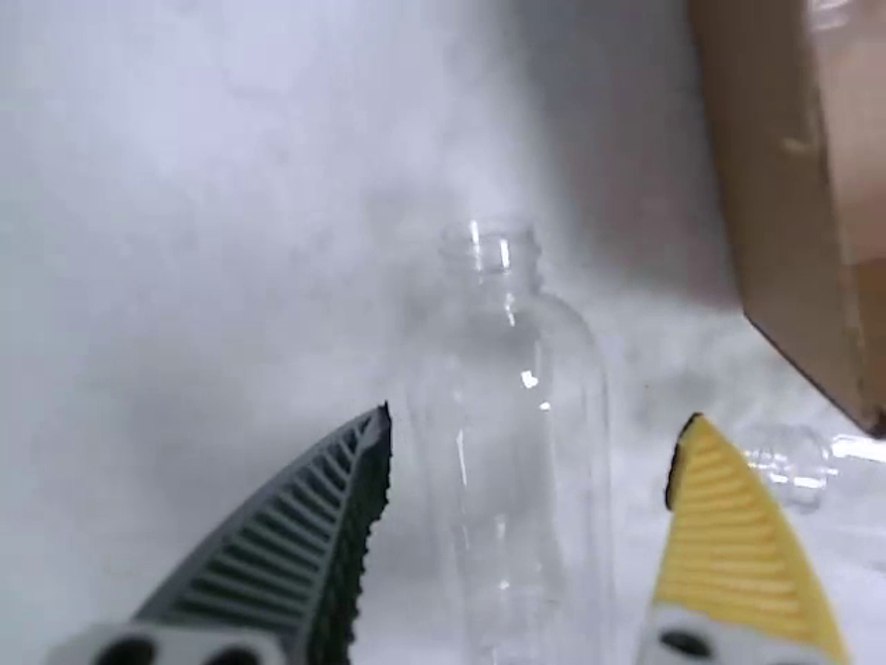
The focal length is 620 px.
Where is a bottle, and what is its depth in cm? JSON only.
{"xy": [505, 384], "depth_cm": 15.7}
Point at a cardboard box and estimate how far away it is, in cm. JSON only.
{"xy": [792, 68], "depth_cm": 9.1}
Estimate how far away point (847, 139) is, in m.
0.14
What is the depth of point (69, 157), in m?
0.14
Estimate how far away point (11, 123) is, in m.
0.14
